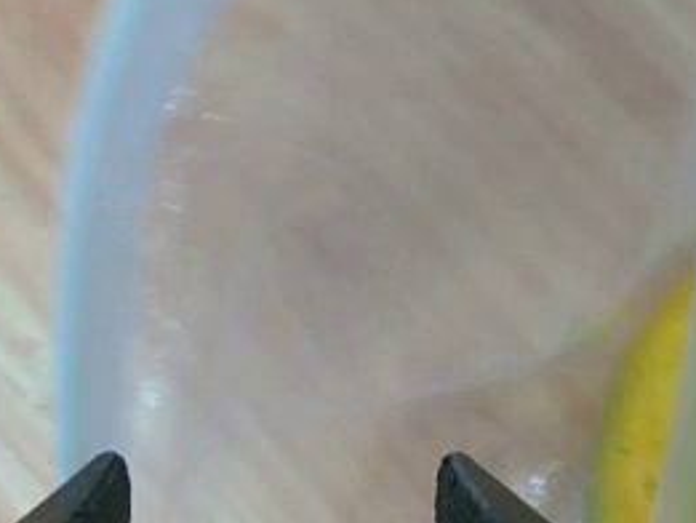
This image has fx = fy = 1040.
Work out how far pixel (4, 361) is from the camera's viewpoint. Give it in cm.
Roughly 29.6 centimeters from the viewpoint.
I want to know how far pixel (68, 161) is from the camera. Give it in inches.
Estimated at 11.8 inches.
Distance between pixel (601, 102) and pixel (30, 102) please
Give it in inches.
It comes to 6.4 inches.
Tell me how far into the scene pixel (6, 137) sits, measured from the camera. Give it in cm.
It's about 30.3 centimeters away.
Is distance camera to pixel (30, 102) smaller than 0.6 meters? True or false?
True
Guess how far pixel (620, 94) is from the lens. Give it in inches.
It's roughly 11.3 inches from the lens.
